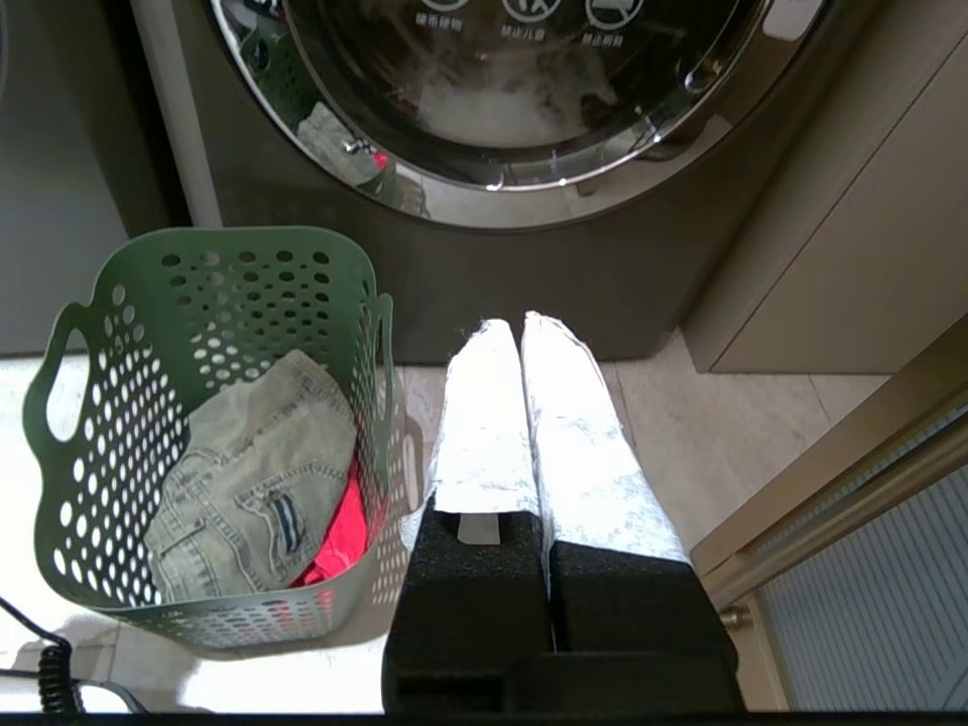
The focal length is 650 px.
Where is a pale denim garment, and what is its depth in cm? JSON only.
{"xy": [253, 487], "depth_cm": 71.5}
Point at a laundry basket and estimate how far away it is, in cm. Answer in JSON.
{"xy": [217, 298], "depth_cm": 77.9}
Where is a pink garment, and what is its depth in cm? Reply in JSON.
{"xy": [343, 546], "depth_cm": 73.5}
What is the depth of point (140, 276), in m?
0.70
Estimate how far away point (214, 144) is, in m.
0.69
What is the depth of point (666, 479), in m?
0.99
